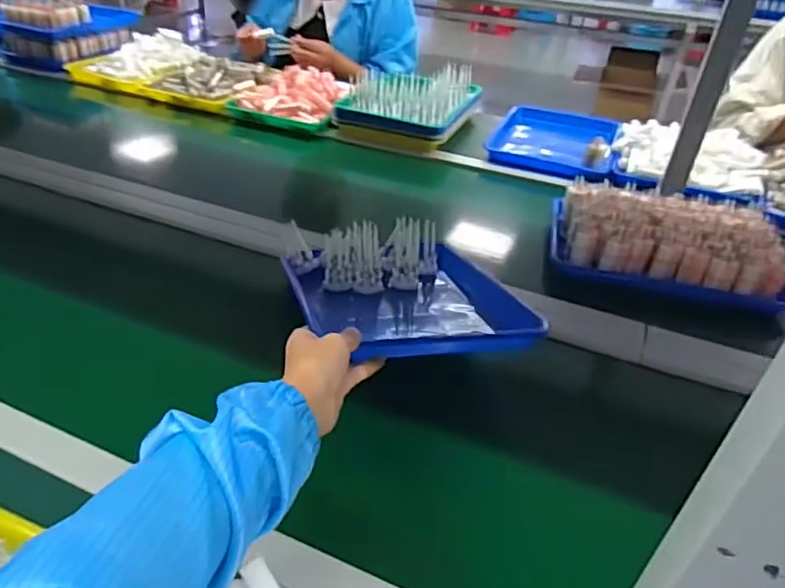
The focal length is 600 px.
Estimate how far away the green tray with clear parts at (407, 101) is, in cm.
127.7
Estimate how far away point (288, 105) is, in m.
1.312
